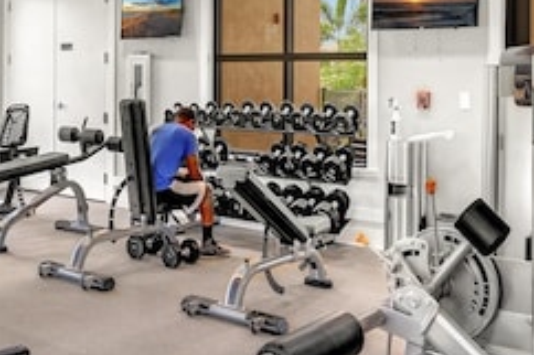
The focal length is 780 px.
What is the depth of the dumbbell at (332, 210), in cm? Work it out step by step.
Endpoints: (335, 187), (335, 234)
Physical size: about 34.5 cm
Apparent size = 234 - 187 = 47 px
Depth = focal length * physical size / apparent size = 780 * 34.5 / 47 = 572.6 cm
